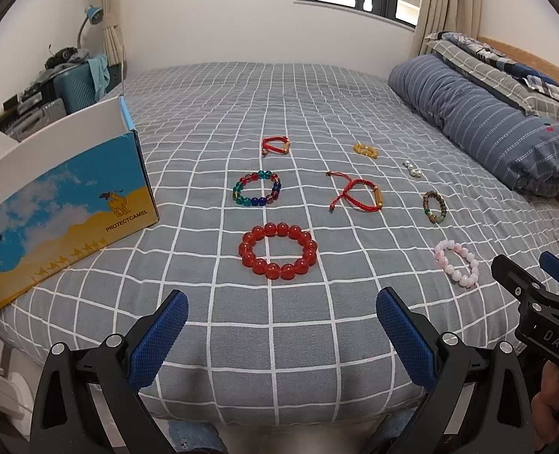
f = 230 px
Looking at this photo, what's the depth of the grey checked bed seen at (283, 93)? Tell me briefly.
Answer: Estimated at 29.0 in.
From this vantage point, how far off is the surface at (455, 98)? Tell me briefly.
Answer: Looks like 20.4 in.
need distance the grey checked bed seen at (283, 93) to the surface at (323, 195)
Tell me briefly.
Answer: They're about 24.5 in apart.
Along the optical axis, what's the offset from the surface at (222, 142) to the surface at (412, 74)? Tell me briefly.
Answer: Around 12.8 in deeper.
